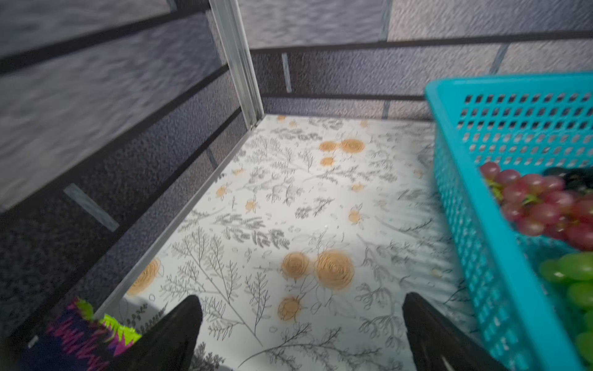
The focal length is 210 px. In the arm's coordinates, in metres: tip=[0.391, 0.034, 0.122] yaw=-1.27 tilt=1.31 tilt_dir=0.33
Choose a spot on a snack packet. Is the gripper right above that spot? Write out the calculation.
Snack packet: pixel (83, 333)
Where the gripper would land: (314, 357)
Gap right in the image ~ -0.183 m
Gap up in the image ~ 0.011 m
Image right, in the arm's axes = (cos(yaw), sin(yaw)) = (cos(-1.27), sin(-1.27)) = (0.296, -0.955)
Image up, in the arm's axes = (-sin(yaw), cos(yaw)) = (0.955, 0.296)
Move = gap right * image right + gap up * image up = -0.183 * (0.296, -0.955) + 0.011 * (0.955, 0.296) = (-0.044, 0.178) m
Target = tip + move = (0.391, 0.034) + (-0.044, 0.178) = (0.347, 0.212) m
Distance to move = sqrt((-0.044)**2 + 0.178**2) = 0.183 m
Lined up (within 0.02 m)? 0.183 >= 0.02, so no
